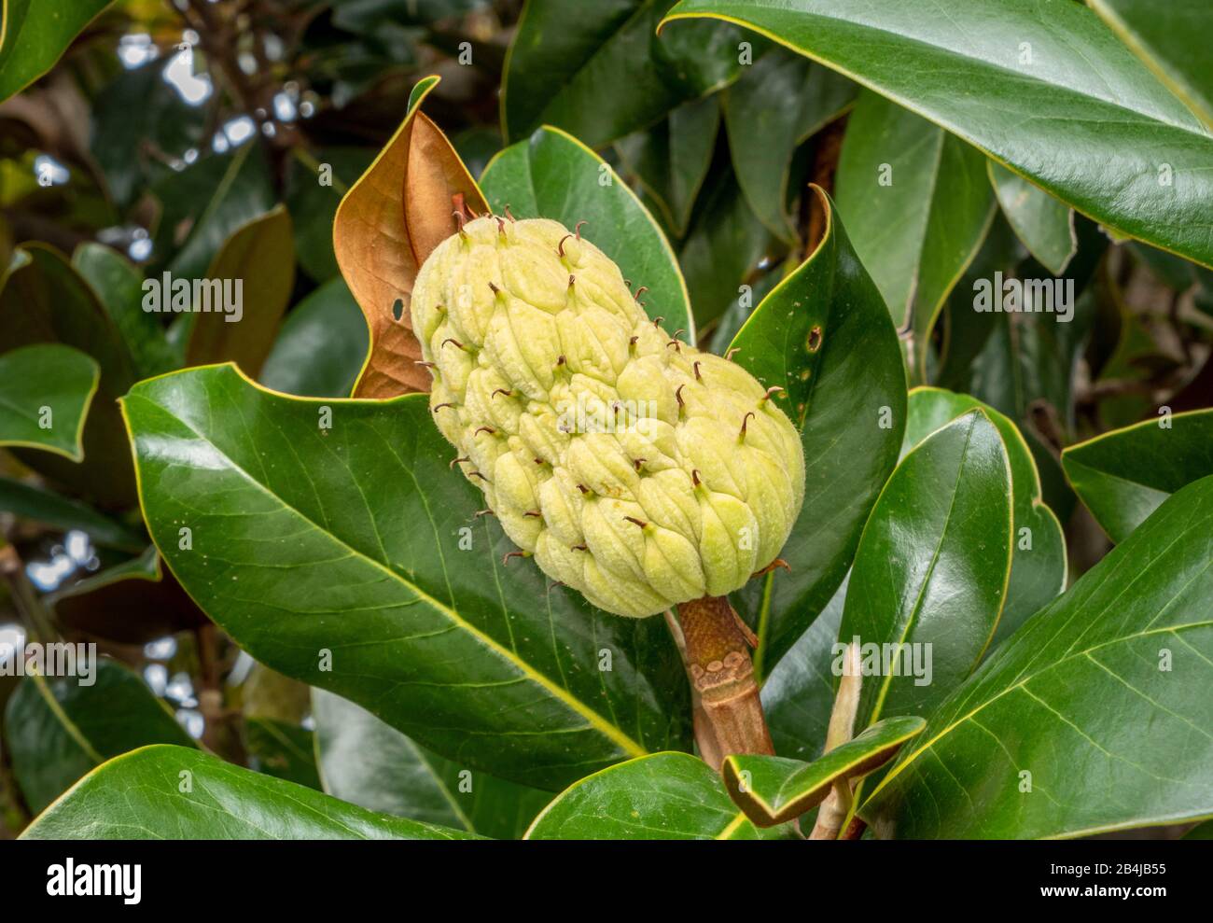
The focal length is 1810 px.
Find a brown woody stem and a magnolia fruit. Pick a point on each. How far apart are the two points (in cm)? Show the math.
Brown woody stem: at (722, 682), depth: about 37.4 cm
Magnolia fruit: at (601, 420), depth: about 34.4 cm
Gap in the image plane: about 5.9 cm
Depth gap = 37.4 - 34.4 = 3.0 cm
Straight-line distance = sqrt(gap in the image plane^2 + depth gap^2) = sqrt(5.9^2 + 3.0^2) = 6.6 cm
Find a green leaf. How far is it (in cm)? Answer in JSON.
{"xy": [389, 579], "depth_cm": 38.8}
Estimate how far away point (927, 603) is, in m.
0.390
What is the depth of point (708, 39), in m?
0.545
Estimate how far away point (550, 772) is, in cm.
40.3
